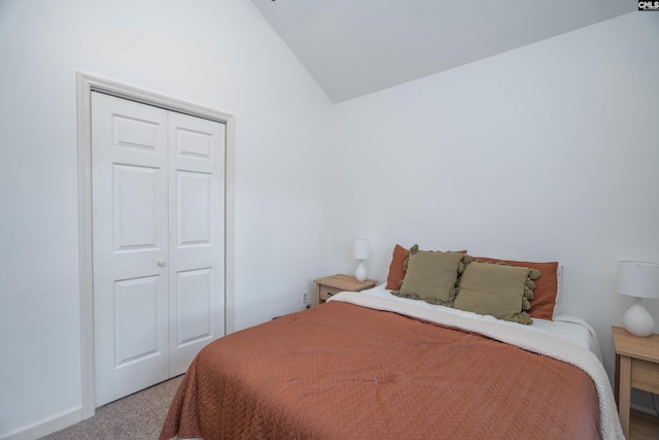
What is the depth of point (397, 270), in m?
2.494
